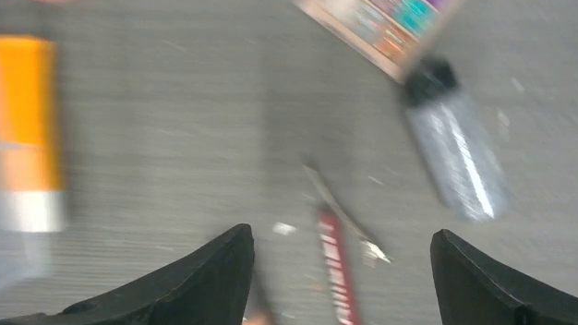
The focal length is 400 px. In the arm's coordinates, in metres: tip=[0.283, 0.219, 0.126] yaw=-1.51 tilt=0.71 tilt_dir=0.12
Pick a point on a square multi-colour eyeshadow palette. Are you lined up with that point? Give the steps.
Square multi-colour eyeshadow palette: pixel (384, 4)
Spot straight below the gripper: (352, 190)
Gap right in the image ≈ 0.019 m
Gap up in the image ≈ 0.110 m
Image right, in the arm's axes = (cos(yaw), sin(yaw)) = (cos(-1.51), sin(-1.51)) = (0.061, -0.998)
Image up, in the arm's axes = (-sin(yaw), cos(yaw)) = (0.998, 0.061)
Move = gap right × image right + gap up × image up = 0.019 × (0.061, -0.998) + 0.110 × (0.998, 0.061) = (0.111, -0.012) m
Target = tip + move = (0.283, 0.219) + (0.111, -0.012) = (0.394, 0.207) m
Distance to move = √(0.111² + (-0.012)²) = 0.112 m
Lined up (within 0.02 m)? 0.112 ≥ 0.02, so no
